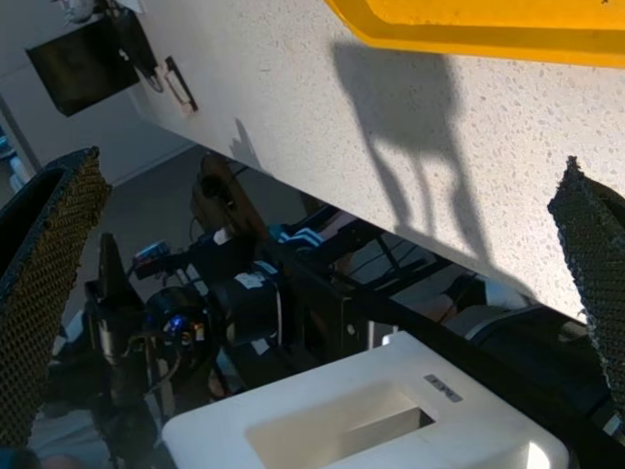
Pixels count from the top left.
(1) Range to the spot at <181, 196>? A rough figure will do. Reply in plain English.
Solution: 2285 millimeters.
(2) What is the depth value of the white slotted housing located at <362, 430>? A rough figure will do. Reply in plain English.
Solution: The depth is 493 millimeters.
